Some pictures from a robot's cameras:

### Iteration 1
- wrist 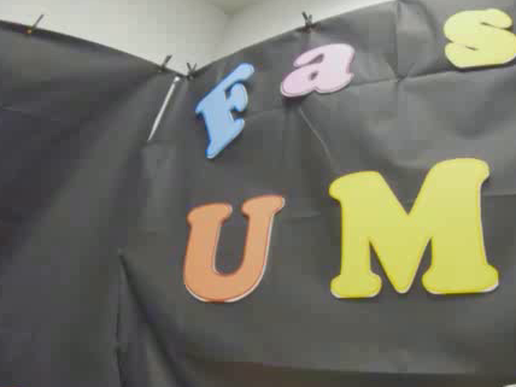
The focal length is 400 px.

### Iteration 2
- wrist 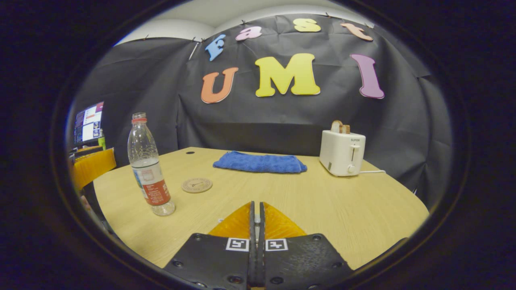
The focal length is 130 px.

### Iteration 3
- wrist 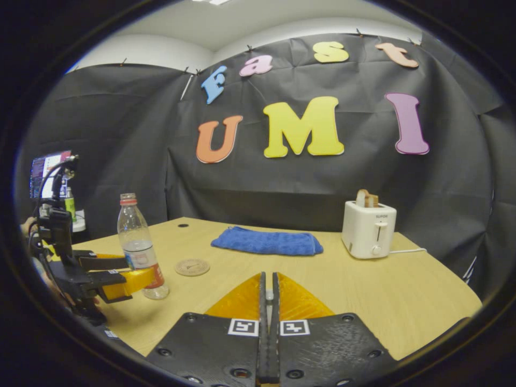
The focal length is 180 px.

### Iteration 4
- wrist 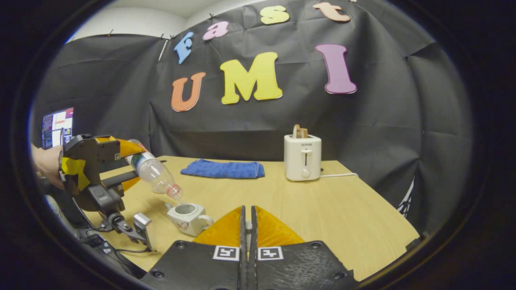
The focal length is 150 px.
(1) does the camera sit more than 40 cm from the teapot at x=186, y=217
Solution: No
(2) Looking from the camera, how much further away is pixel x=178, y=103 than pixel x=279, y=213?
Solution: Roughly 59 cm.
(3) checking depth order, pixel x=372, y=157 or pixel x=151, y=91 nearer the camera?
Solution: Pixel x=372, y=157 is closer.
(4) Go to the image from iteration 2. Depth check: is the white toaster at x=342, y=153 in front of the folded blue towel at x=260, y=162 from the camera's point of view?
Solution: Yes
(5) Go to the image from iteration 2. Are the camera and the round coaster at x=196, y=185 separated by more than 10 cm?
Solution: Yes
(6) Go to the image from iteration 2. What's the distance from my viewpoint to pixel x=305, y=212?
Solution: Depth: 22 cm.
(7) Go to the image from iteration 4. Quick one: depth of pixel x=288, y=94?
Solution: Its depth is about 65 cm.
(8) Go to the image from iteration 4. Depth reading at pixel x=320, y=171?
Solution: Somewhere near 48 cm.
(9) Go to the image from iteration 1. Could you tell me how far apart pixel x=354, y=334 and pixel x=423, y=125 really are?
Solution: roughly 54 cm
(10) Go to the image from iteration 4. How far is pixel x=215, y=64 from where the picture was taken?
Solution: It's roughly 78 cm from the lens.
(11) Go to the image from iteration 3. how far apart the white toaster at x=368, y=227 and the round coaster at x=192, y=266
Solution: 47 cm
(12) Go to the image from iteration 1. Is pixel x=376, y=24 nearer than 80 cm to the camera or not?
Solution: No
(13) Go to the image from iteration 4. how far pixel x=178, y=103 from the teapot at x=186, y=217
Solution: Just about 95 cm.
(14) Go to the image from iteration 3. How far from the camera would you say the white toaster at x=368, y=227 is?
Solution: Roughly 37 cm.
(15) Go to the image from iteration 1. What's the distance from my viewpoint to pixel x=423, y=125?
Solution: It's about 81 cm away.
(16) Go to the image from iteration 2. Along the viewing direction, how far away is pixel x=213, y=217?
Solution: 20 cm.
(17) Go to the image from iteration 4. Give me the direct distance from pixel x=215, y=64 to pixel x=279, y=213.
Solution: 96 cm
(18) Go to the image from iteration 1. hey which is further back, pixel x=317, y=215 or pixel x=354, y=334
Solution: Farther: pixel x=317, y=215
